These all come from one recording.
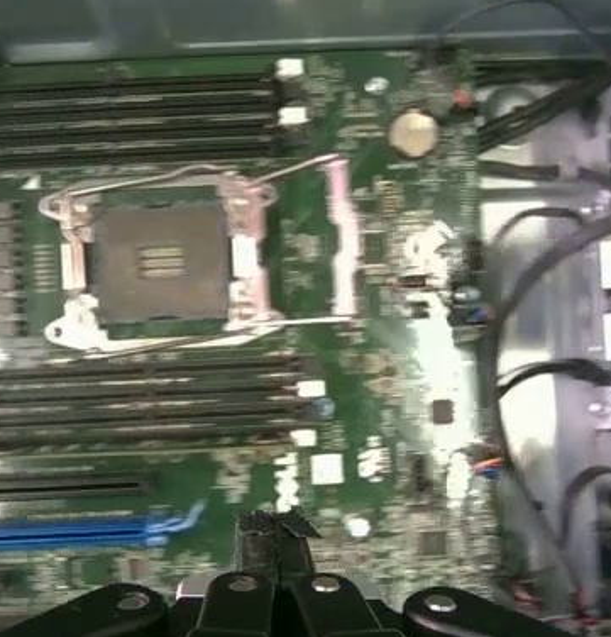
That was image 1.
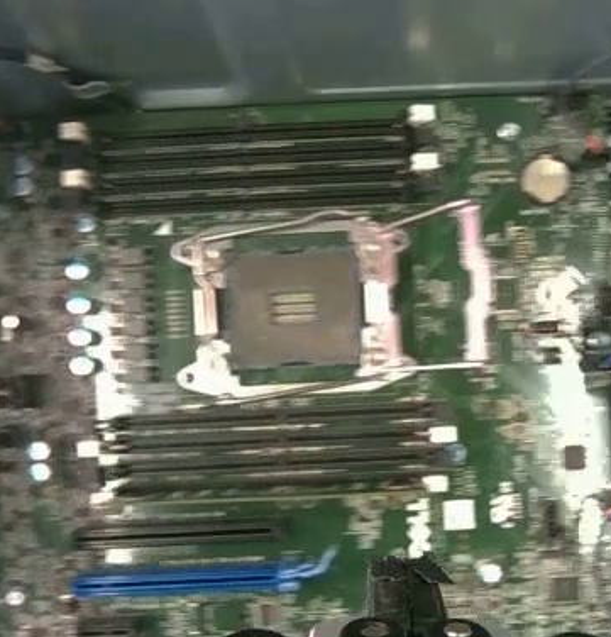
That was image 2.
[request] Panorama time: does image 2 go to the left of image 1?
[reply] yes
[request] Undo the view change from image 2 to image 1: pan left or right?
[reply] left
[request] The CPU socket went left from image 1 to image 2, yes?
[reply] no
